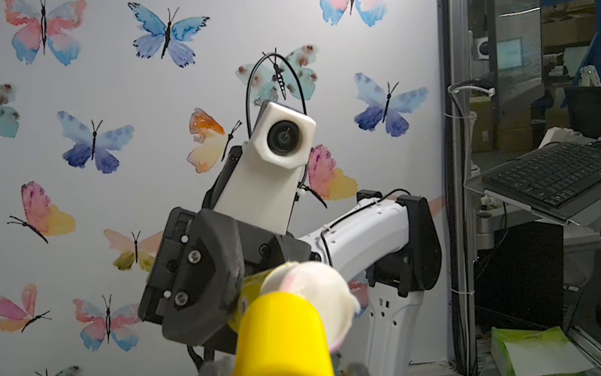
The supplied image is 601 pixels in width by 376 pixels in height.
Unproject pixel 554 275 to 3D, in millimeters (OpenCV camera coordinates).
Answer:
(539, 169, 924)

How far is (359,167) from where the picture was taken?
2.690ft

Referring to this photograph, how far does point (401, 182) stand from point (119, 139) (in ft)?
1.848

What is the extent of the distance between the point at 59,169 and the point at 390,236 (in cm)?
64.1

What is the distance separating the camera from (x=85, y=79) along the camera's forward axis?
71.5 cm

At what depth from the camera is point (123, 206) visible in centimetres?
79.6

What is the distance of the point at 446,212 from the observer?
0.861m

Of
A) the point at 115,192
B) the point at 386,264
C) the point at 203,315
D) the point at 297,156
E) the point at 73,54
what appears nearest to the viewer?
the point at 203,315

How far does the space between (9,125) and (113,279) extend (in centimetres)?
34.8

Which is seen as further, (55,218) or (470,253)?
(470,253)

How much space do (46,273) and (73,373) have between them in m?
0.225

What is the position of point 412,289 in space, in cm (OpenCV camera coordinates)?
(13.5, 11.4, 52.1)

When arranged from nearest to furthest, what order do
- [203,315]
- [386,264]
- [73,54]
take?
[203,315] < [386,264] < [73,54]

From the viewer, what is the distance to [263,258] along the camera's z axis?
0.233 meters

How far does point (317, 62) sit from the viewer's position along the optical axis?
0.751 meters

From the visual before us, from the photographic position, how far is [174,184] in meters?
0.793

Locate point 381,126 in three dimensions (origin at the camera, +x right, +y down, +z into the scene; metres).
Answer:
(0.156, -0.116, 0.800)

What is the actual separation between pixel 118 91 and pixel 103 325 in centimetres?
47.0

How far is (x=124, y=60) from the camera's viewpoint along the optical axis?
0.713 meters

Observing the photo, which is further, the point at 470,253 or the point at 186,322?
the point at 470,253

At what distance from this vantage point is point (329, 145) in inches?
31.53

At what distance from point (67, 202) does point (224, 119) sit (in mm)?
351

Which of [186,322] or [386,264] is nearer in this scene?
[186,322]
